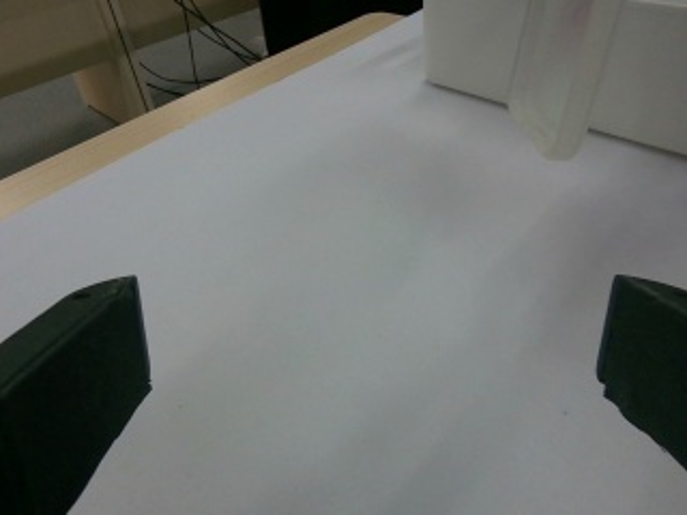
Are the camera and the point at (673, 82) separated by more than 0.5 m?
A) Yes
B) No
Answer:
B)
Are the camera and the point at (278, 61) separated by more than 1.1 m?
A) Yes
B) No
Answer:
B)
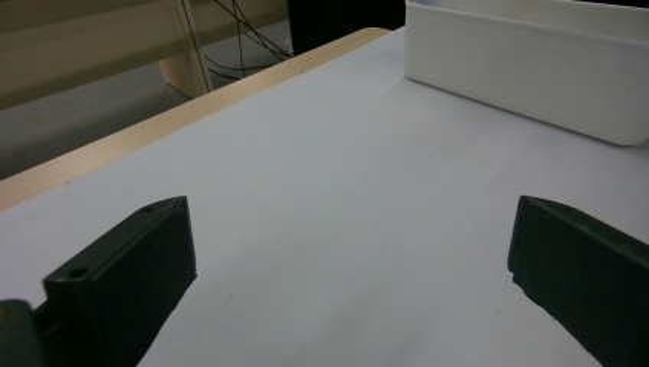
Are the camera and the point at (556, 305) separated by more than 0.05 m?
A) No
B) Yes
Answer:
B)
Are the camera and the point at (395, 193) separated by more than 0.6 m?
A) No
B) Yes
Answer:
A)
